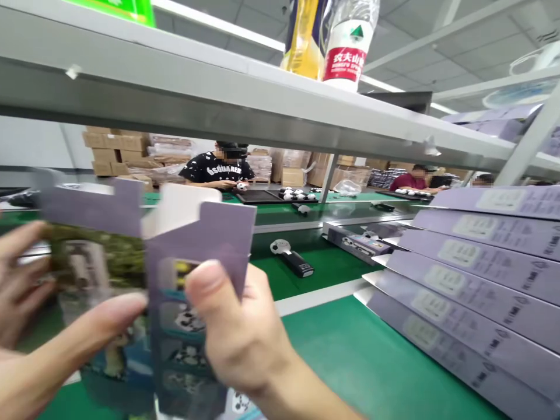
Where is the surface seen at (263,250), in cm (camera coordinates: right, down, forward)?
(-5.3, 17.4, 59.2)

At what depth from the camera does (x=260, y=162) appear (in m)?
5.598

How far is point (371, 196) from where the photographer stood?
1.997m

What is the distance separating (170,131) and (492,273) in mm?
1382

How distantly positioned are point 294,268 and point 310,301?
11.6 centimetres

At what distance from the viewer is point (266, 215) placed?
3.530 feet

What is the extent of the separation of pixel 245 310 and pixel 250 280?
0.026 m

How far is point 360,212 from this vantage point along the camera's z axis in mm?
1637

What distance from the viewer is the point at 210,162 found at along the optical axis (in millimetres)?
1305

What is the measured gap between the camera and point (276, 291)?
0.422m

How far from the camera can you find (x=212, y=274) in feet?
0.291

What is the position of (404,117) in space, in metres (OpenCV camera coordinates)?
(0.217, -0.213, 0.307)

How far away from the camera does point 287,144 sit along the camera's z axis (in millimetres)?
1156

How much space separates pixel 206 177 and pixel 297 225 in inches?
36.13

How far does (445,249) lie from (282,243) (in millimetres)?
387

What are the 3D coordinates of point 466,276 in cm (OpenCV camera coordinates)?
(30.0, 14.0, 29.0)

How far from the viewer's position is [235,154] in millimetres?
1234
